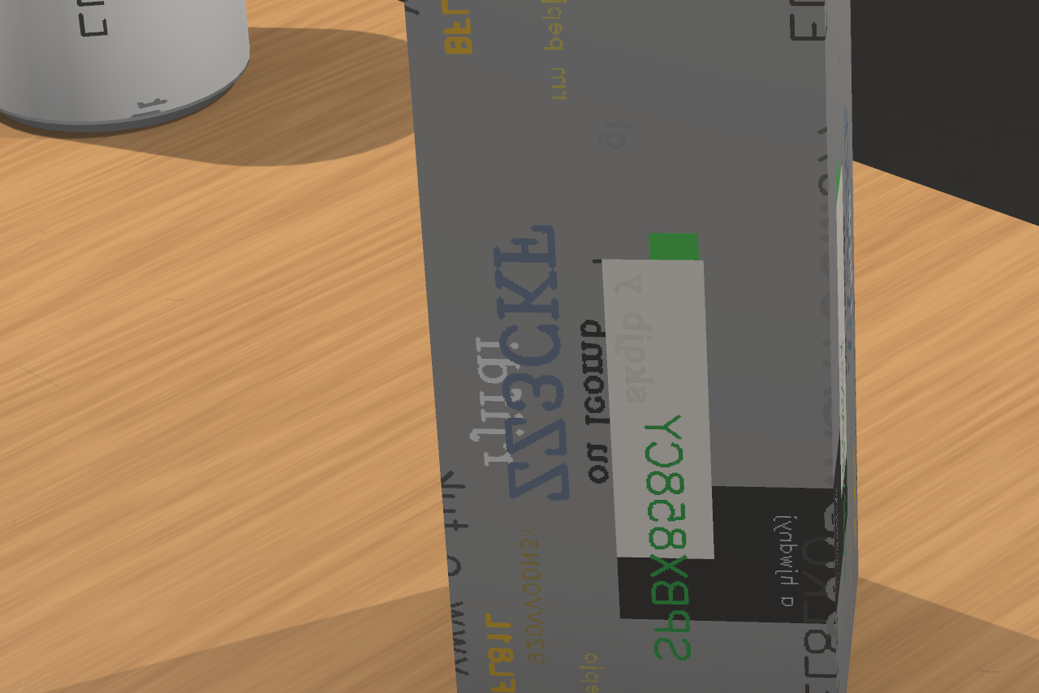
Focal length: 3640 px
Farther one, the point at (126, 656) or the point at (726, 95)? the point at (126, 656)
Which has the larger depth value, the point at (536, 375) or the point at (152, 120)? the point at (152, 120)
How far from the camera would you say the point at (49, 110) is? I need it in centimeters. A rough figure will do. 94cm
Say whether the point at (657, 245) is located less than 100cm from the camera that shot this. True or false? true
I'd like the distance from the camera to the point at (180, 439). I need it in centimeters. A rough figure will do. 80cm
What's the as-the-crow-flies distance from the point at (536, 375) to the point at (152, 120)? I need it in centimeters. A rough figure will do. 33cm
